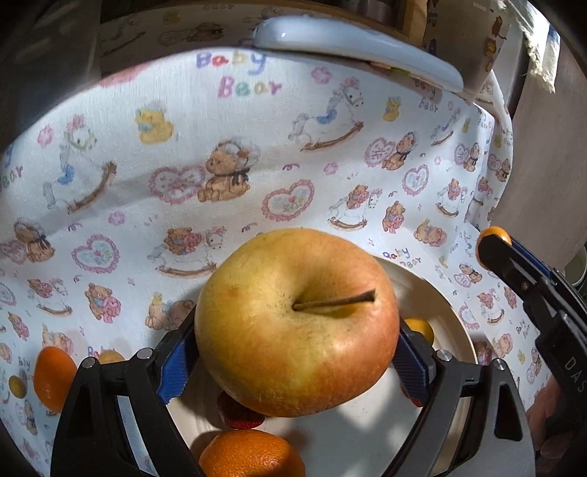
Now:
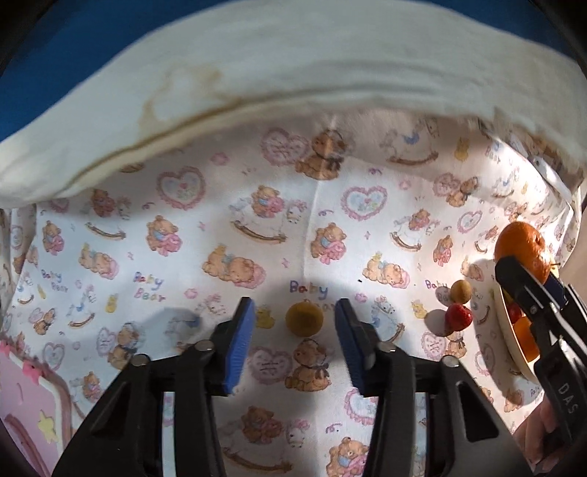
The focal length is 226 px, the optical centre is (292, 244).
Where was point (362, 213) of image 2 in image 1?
[10, 301]
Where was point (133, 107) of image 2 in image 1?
out of view
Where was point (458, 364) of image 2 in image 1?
on the gripper
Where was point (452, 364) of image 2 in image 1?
on the gripper
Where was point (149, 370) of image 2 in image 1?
on the gripper
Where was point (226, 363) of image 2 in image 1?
on the gripper
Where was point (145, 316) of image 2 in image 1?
out of view
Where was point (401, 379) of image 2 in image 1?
on the gripper
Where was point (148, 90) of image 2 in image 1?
out of view
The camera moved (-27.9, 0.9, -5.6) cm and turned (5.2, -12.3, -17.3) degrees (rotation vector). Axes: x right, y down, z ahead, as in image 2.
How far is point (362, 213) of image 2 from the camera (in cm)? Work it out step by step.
Match in image 1: (10, 301)
Lens distortion: too large to triangulate
Estimated depth ≈ 16.6 cm
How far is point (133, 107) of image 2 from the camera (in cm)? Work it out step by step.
Match in image 1: out of view, so can't triangulate
Estimated depth ≈ 4.6 cm
